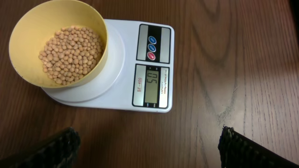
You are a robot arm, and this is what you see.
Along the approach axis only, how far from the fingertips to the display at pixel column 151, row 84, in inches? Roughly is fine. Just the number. 6
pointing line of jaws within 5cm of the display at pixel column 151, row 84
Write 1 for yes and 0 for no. 1
